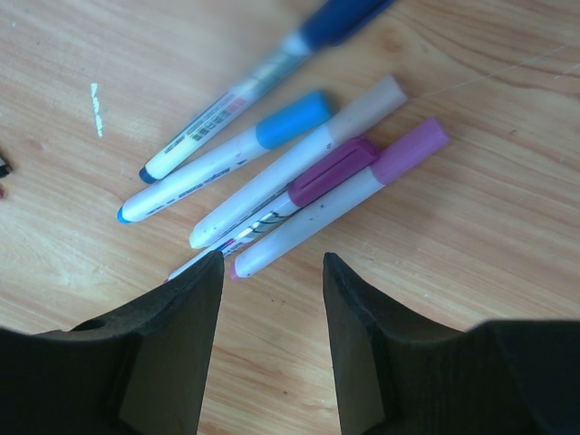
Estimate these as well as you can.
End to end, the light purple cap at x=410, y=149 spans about three centimetres.
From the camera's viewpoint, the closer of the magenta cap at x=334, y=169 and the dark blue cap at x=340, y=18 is the dark blue cap.
